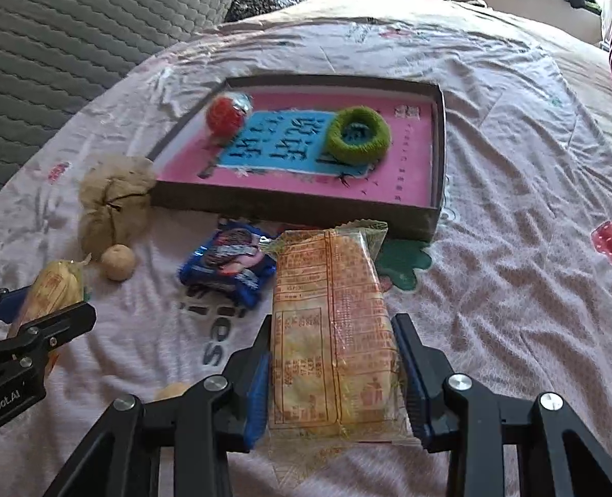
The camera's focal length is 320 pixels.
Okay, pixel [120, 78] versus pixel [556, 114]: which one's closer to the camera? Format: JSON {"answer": "pixel [556, 114]"}
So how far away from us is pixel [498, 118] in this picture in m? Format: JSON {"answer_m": 0.318}
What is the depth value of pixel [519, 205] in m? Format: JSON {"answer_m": 0.232}
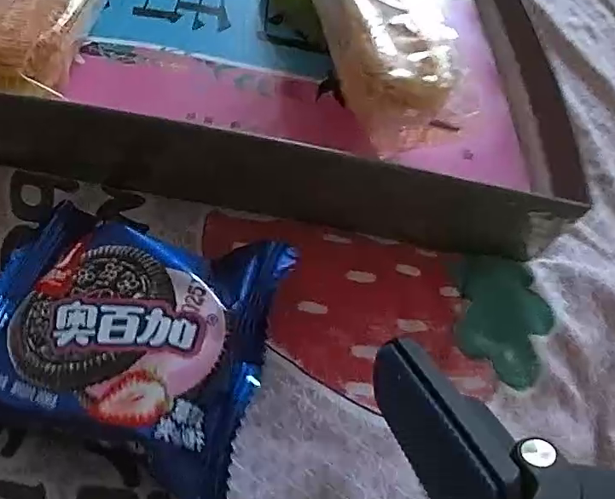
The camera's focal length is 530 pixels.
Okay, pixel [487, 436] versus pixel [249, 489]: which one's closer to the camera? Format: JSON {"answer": "pixel [487, 436]"}
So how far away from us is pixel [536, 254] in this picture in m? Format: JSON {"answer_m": 0.180}
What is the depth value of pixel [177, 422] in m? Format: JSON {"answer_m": 0.104}
